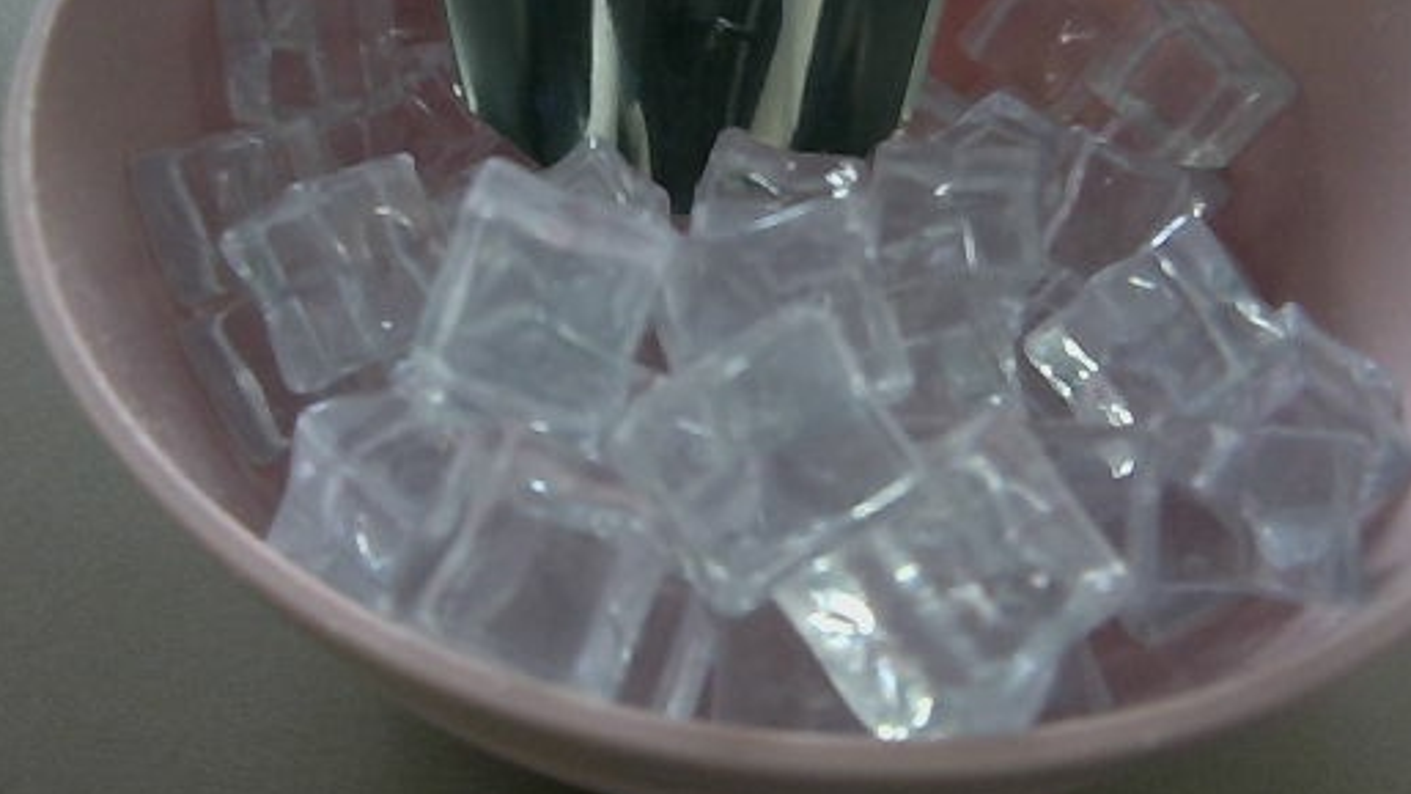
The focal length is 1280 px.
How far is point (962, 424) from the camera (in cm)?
14.2
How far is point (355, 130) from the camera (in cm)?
21.3
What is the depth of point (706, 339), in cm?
14.0
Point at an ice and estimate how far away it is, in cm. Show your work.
Position in the image: (764, 449)
Opposite edges: (701, 361), (828, 541)
Size in the image = √((828 - 701)² + (541 - 361)²) = 220 px
Actual size ≈ 2.3 cm
Depth = focal length × actual size / size in the image = 1280 × 2.3 / 220 = 13.4 cm
